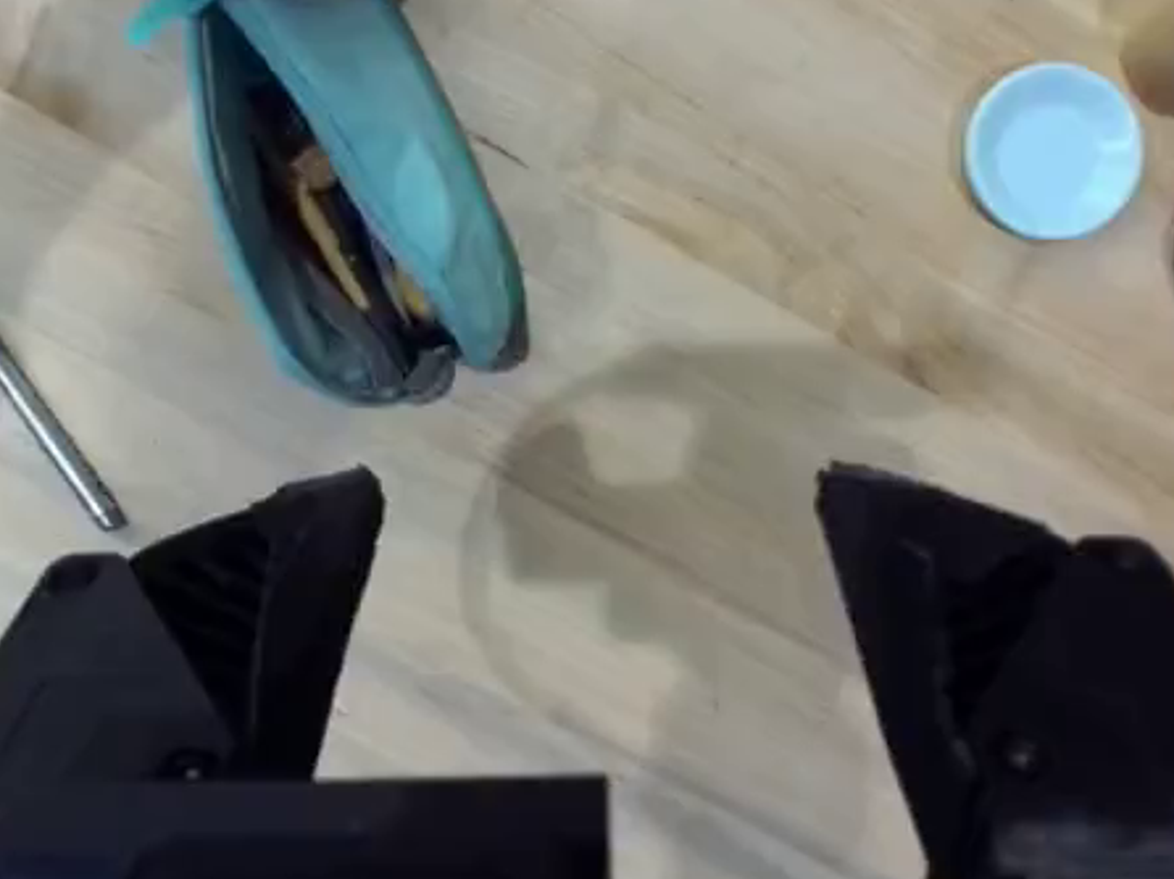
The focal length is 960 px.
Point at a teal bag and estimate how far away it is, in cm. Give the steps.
Position in the image: (309, 69)
Endpoints: (215, 216), (453, 116)
Size in the image = sqrt((453 - 215)**2 + (216 - 116)**2) = 258 px
Physical size ~ 10.2 cm
Depth = focal length * physical size / size in the image = 960 * 10.2 / 258 = 38.0 cm
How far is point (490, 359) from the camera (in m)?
0.41
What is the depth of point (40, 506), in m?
0.46
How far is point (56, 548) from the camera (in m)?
0.46
